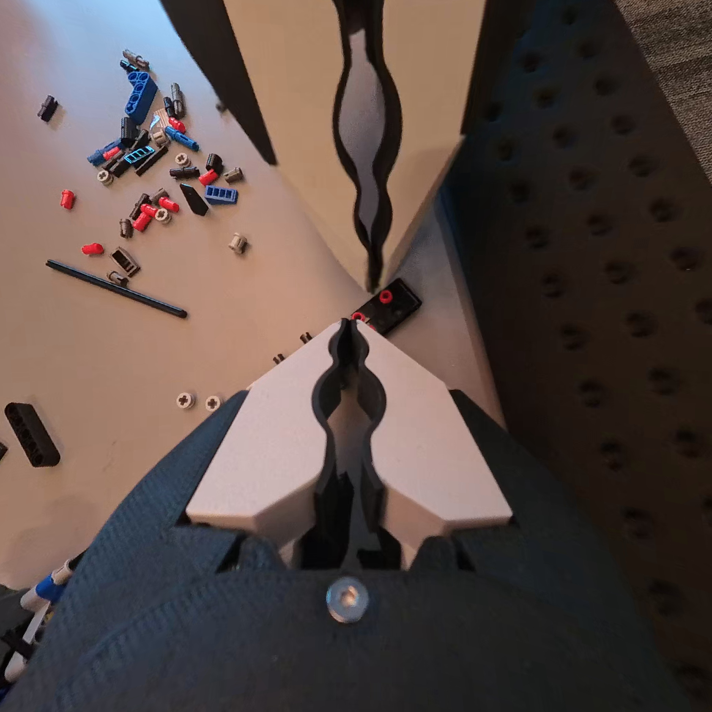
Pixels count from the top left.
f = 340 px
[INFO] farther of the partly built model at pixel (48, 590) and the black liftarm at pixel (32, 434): The black liftarm
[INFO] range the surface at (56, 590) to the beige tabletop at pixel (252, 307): 0.148 m
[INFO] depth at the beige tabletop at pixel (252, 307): 0.173 m
